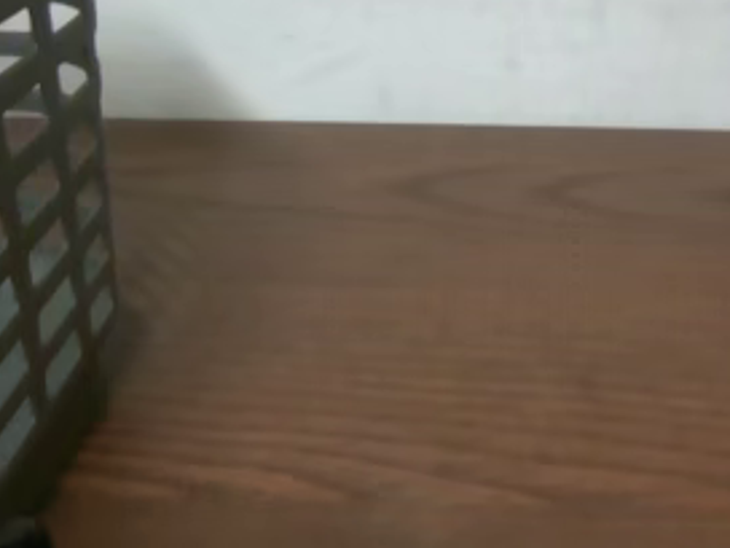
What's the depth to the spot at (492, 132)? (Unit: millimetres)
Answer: approximately 596 millimetres
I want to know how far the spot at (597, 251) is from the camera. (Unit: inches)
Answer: approximately 18.1 inches
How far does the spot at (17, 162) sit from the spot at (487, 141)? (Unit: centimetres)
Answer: approximately 36.8 centimetres
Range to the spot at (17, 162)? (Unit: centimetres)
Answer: approximately 27.0 centimetres
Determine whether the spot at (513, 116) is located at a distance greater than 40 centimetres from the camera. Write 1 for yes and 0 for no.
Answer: 1
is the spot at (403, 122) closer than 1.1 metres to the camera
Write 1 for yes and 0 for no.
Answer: 1
